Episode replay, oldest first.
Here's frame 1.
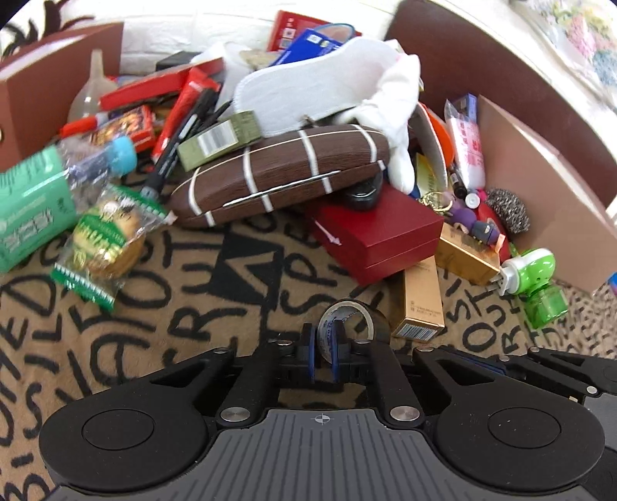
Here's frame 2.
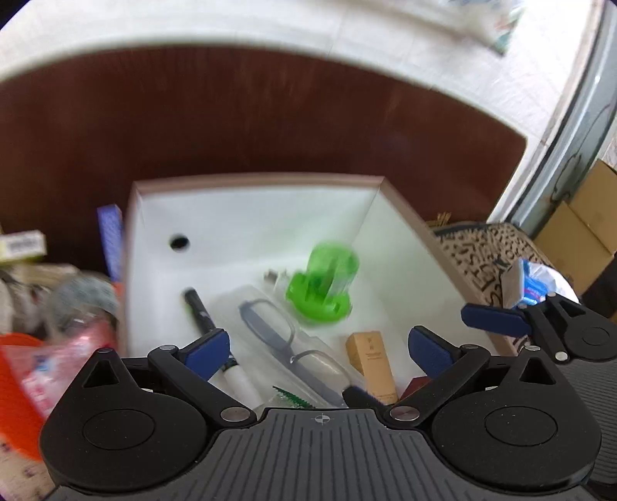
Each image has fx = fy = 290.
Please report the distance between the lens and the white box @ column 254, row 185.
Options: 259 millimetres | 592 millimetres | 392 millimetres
259 millimetres
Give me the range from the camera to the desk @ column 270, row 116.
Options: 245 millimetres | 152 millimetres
245 millimetres
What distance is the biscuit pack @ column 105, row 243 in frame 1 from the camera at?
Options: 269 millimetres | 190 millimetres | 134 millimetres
134 millimetres
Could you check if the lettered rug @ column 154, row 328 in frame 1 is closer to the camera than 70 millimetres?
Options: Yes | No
No
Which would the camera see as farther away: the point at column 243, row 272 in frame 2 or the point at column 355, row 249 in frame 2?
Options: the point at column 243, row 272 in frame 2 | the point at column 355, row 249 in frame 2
the point at column 355, row 249 in frame 2
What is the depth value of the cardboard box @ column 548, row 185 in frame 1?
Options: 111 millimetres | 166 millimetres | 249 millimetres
249 millimetres
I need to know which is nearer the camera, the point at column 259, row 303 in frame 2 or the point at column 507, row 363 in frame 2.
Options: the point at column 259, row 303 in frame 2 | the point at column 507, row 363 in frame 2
the point at column 507, row 363 in frame 2
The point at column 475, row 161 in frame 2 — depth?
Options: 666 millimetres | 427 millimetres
427 millimetres
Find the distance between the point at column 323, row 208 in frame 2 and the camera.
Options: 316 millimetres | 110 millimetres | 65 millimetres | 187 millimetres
316 millimetres
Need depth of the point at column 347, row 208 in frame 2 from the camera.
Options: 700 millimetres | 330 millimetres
330 millimetres
